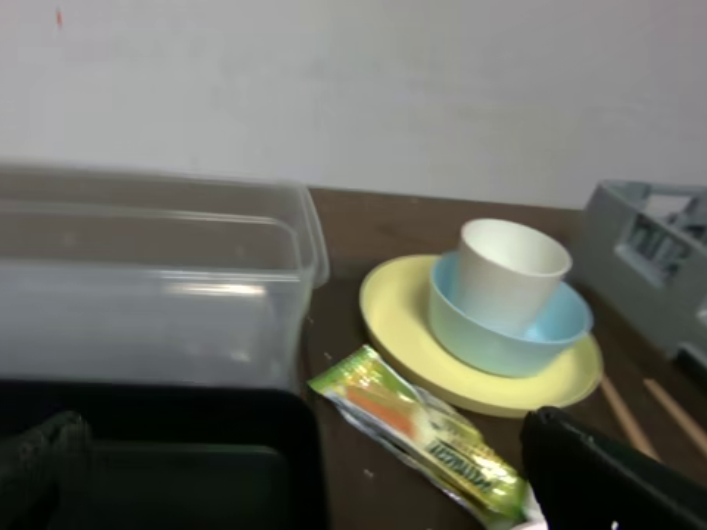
**Question:** From fingertips to the yellow-green wrapper, what's the distance?
**Answer:** 225 millimeters.

**Question:** what's the forward distance to the bowl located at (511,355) from the fingertips along the gripper's axis
**Answer:** 198 millimeters.

**Question:** left or right for the bowl
**Answer:** Right.

